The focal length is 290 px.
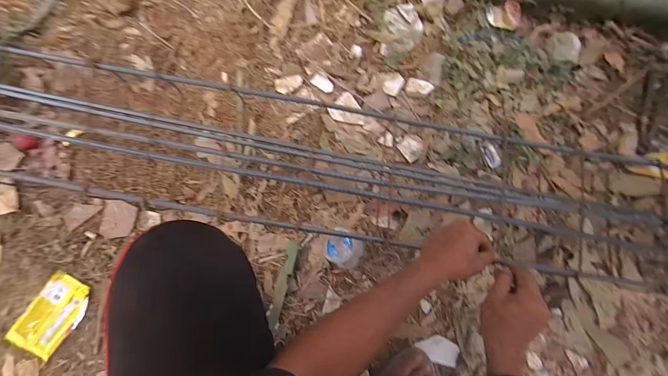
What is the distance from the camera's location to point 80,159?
0.63 meters

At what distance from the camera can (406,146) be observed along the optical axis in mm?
678

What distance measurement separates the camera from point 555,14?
72.9cm

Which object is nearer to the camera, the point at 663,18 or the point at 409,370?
the point at 409,370

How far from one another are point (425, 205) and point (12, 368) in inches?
34.21

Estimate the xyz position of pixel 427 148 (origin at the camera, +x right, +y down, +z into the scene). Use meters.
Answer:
(0.221, -0.093, 0.681)

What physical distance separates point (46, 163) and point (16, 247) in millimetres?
177

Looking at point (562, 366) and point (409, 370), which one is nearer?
point (409, 370)

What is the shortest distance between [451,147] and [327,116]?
298mm

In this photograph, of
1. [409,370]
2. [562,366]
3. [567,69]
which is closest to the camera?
[409,370]

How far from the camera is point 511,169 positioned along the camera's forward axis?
678 millimetres

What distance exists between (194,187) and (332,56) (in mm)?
447

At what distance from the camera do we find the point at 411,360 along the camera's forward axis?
0.57 m

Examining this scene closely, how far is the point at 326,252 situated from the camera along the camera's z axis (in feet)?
2.03

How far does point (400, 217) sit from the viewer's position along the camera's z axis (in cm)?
65.1

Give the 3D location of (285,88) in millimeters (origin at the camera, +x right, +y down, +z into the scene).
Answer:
(-115, -234, 682)

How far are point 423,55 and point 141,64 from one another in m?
0.67

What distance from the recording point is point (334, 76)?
693 mm

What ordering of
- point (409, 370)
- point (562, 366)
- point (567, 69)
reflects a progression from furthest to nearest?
point (567, 69) > point (562, 366) > point (409, 370)

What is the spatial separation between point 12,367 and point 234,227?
1.541ft

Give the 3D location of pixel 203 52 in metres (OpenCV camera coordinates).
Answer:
(-0.303, -0.314, 0.670)

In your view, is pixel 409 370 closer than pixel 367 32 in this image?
Yes

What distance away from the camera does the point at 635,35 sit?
684mm
